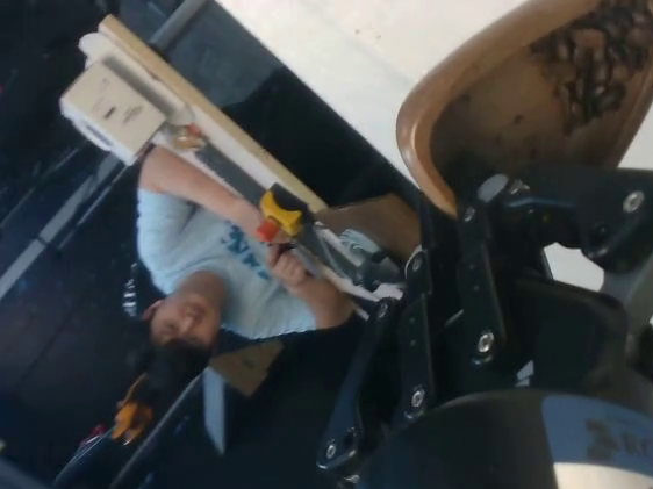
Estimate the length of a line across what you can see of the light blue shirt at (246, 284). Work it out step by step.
Actual size ≈ 52.6 cm
Opposite edges: (137, 223), (314, 322)
Size in the image = √((314 − 137)² + (322 − 223)²) = 203 px
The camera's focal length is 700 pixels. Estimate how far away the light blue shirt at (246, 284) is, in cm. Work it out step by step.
Distance = focal length × actual size ÷ size in the image = 700 × 52.6 ÷ 203 = 181.4 cm
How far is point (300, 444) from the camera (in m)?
2.964
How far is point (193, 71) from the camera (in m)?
3.540
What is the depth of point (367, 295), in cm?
173.5
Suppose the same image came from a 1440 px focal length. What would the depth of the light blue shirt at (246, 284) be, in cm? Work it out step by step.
Distance = focal length × actual size ÷ size in the image = 1440 × 52.6 ÷ 203 = 373.1 cm
